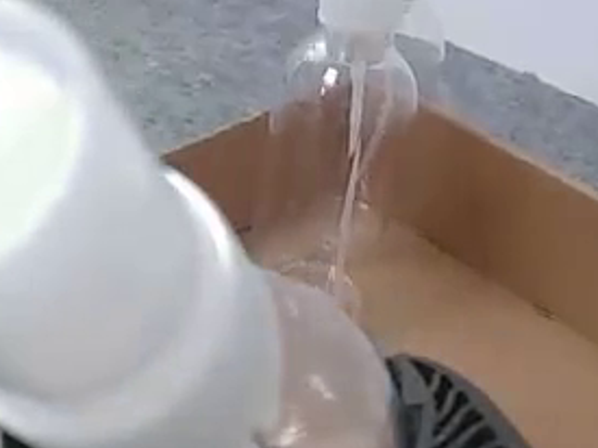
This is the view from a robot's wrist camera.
- Depth estimate for the spot at (507, 198), please. (Unit: cm)
= 34
- Please report the distance between the lens and the spot at (157, 120). (Unit: cm)
= 43
- Less than 20cm from the camera: is that where the spot at (572, 403) is?
= no
- Work out how far the spot at (1, 270) is from the camera's viewpoint. (Unit: cm)
= 7
